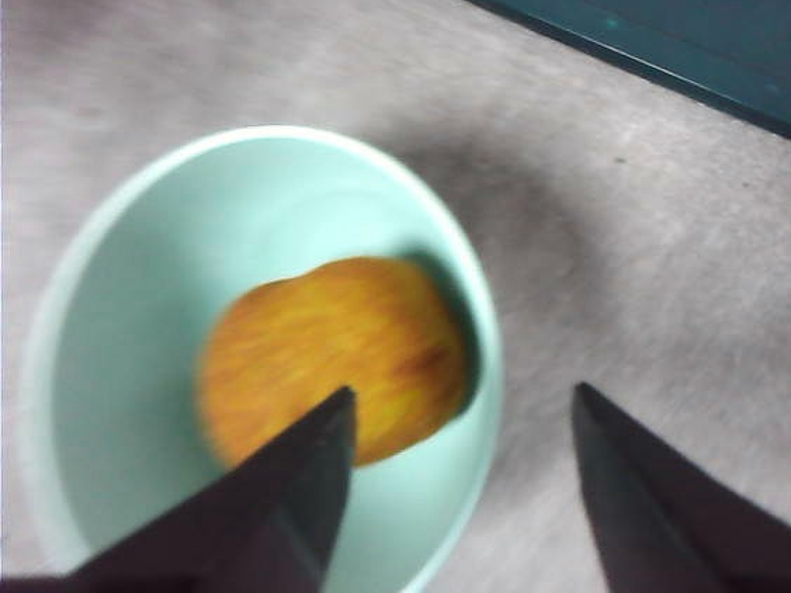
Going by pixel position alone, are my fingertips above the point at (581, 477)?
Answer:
Yep
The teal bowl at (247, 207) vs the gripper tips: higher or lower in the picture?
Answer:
Higher
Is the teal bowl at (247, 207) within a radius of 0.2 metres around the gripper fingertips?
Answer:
Yep
